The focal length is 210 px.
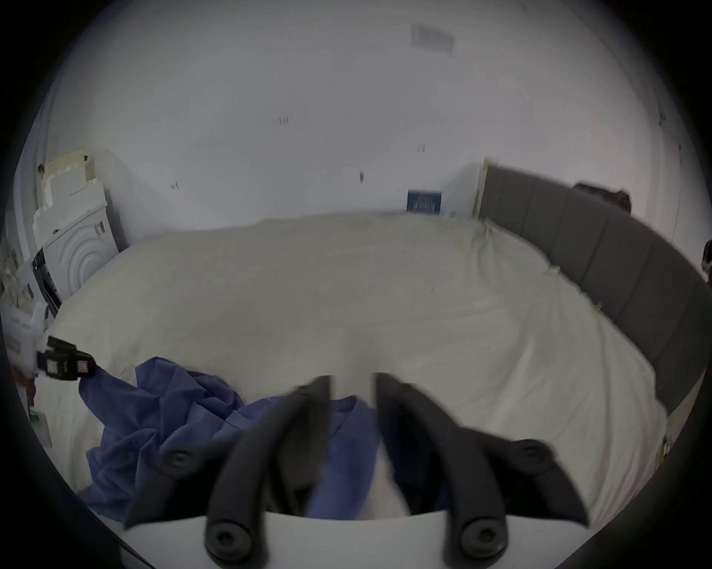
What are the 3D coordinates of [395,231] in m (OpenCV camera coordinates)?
(0.118, -0.162, 0.616)

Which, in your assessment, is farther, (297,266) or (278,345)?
(297,266)

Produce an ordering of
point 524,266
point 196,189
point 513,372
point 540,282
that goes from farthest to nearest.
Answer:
point 196,189, point 524,266, point 540,282, point 513,372

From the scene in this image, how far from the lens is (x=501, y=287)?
15.16 inches

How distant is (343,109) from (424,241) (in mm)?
666

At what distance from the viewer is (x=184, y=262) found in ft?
1.709

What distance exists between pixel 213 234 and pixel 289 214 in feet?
1.215

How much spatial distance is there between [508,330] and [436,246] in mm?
305

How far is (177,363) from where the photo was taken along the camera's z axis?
9.78 inches

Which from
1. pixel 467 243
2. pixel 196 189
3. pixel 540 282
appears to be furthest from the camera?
pixel 196 189

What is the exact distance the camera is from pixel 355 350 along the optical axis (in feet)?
0.950

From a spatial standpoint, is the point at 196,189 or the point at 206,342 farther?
the point at 196,189

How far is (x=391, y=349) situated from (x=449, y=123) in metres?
1.004

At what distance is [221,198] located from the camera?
0.840 m

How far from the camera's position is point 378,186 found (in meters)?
0.893

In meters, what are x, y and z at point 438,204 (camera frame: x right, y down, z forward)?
(0.409, -0.402, 0.950)

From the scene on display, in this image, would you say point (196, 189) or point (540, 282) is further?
point (196, 189)

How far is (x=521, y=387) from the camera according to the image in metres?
0.213

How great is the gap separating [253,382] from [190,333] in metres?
0.178

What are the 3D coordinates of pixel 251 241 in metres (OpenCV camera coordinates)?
(-0.333, -0.139, 0.608)

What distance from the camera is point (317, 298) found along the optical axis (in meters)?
0.381

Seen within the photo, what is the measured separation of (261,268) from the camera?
18.56 inches
